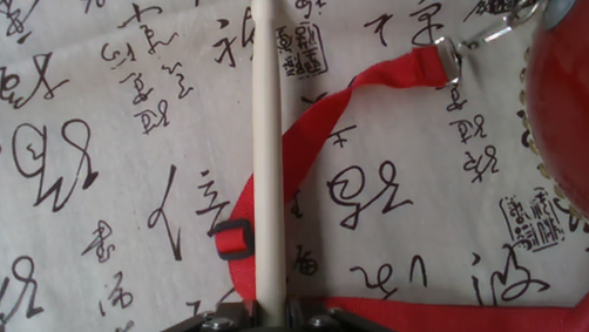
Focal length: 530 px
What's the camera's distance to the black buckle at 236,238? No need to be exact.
26 cm or so.
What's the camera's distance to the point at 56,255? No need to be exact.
28 cm or so.
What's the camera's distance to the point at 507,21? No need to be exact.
30 cm or so.
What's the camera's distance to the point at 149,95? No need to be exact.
29 cm or so.
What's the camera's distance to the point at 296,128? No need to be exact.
28 cm or so.
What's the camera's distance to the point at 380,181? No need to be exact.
29 cm or so.
